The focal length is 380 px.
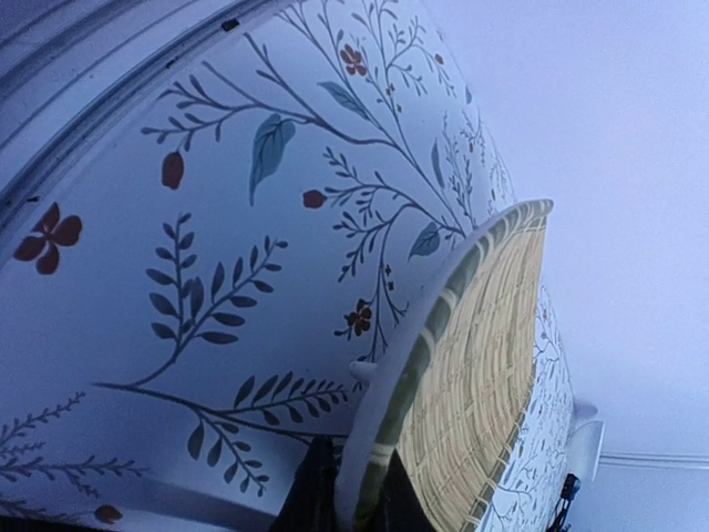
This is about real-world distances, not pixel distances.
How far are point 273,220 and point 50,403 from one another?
80mm

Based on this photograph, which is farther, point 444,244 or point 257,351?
point 444,244

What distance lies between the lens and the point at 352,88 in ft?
0.477

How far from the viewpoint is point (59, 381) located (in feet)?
0.208

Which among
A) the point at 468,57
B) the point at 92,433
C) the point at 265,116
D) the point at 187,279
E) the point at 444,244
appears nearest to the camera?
the point at 92,433

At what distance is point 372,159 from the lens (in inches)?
5.98

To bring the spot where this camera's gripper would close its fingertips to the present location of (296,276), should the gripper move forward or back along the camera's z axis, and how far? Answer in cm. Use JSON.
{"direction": "forward", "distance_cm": 2.5}

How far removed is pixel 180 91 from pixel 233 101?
0.058 feet

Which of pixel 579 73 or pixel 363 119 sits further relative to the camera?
pixel 579 73

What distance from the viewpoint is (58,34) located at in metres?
0.074

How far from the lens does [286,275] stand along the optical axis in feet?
0.379

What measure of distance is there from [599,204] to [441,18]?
0.653 ft

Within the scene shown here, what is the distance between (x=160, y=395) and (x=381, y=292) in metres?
0.094

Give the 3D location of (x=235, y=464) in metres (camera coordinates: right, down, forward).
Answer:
(-0.034, 0.060, 0.096)

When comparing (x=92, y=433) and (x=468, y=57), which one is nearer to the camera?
(x=92, y=433)

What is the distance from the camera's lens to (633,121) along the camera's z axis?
203 mm

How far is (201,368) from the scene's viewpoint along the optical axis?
3.60 inches

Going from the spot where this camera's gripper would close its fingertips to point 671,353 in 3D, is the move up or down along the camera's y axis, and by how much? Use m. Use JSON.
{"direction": "down", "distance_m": 0.071}

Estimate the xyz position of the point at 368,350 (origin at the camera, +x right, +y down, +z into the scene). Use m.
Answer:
(0.007, 0.035, 0.143)

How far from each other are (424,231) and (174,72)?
0.428 ft

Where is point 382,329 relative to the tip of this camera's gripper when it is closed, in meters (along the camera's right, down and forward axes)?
(0.012, -0.024, 0.057)

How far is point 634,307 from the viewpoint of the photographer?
344mm

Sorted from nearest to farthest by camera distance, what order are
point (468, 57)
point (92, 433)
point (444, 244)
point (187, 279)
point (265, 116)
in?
point (92, 433) → point (187, 279) → point (265, 116) → point (444, 244) → point (468, 57)

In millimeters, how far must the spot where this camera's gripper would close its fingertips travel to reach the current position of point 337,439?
38

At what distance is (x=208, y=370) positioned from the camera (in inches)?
3.67

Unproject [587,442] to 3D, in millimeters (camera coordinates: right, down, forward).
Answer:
(412, 317, 517)

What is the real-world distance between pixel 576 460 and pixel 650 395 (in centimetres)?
17.3
